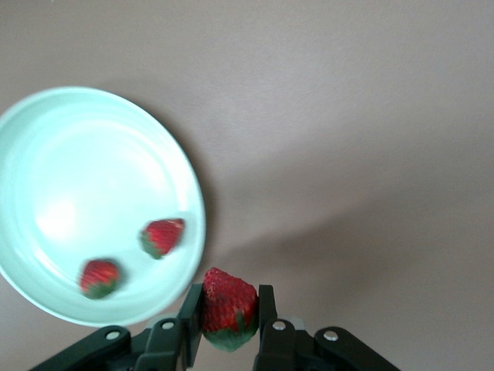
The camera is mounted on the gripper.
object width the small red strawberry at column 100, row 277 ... 1.2 in
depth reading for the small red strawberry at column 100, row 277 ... 9.7 in
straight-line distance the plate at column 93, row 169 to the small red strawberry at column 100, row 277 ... 3.6 in
